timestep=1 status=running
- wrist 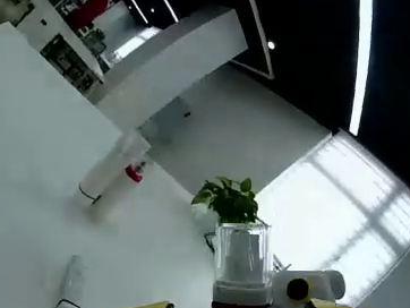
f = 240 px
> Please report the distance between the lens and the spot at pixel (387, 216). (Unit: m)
The depth is 2.09 m.
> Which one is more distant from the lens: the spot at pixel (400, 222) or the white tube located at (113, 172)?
Farther: the spot at pixel (400, 222)
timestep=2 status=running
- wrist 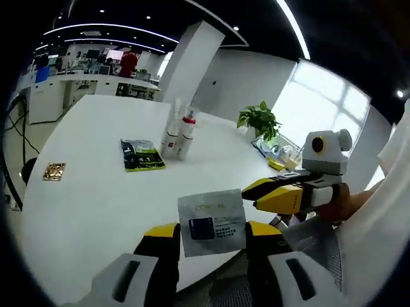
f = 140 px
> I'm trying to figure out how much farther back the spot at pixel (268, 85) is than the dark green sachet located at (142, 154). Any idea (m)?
Looks like 1.93 m.
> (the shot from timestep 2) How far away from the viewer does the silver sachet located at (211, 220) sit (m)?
0.10 m or so.
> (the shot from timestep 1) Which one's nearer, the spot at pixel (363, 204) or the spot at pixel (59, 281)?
The spot at pixel (59, 281), I think.
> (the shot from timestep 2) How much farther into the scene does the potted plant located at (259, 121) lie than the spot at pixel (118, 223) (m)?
Looks like 0.86 m.
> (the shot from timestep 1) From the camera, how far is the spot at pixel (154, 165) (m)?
The spot at pixel (154, 165) sits about 1.45 m away.
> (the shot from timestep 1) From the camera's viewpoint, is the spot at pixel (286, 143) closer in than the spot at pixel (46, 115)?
no
